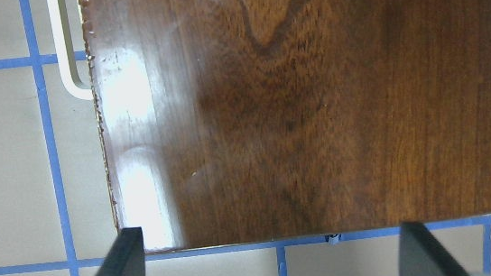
The white handle: still ahead of the fingertips after they advance 300 mm in the direction they face? Reply YES or NO. NO
how far should the hand go to the side and up or down to be in front of the white handle
I need it in mm. Use signs: + is right and down. (-125, -40)
